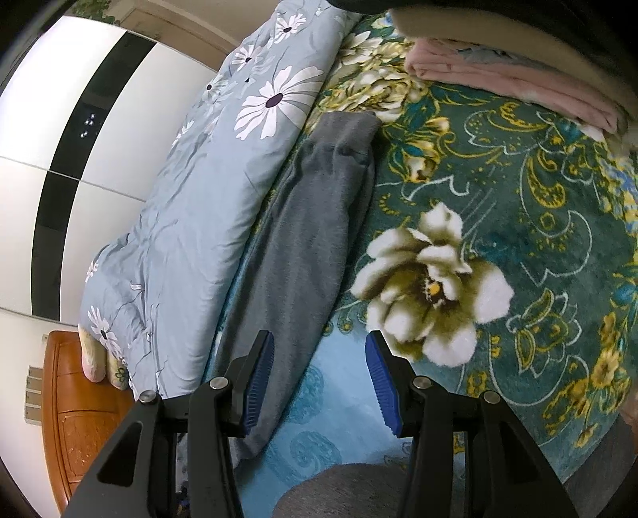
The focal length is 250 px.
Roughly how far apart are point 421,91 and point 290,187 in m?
0.24

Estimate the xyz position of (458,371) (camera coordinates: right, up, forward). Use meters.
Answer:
(0.130, -0.091, 0.185)

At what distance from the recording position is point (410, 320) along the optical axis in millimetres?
224

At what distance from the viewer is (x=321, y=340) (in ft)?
0.95

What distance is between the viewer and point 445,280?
0.688 feet

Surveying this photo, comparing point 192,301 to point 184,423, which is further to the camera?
point 192,301

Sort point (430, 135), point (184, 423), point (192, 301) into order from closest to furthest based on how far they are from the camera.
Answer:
point (184, 423) → point (430, 135) → point (192, 301)

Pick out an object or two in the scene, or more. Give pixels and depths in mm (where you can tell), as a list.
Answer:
- light blue daisy duvet [191, 223]: 520 mm
- white wardrobe [60, 132]

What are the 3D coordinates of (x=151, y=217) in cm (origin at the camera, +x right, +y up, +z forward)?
(-71.3, 24.1, 85.4)

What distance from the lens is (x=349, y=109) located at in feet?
1.05

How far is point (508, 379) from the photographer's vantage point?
153 millimetres

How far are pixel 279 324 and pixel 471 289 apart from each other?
9.11 inches

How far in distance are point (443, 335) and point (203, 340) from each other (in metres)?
0.41

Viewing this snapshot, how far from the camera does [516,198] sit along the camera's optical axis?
6.68 inches

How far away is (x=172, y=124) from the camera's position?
1.05 meters

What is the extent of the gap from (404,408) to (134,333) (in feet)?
2.92

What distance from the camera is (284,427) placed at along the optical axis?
0.30 meters

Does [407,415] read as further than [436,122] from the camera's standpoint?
No
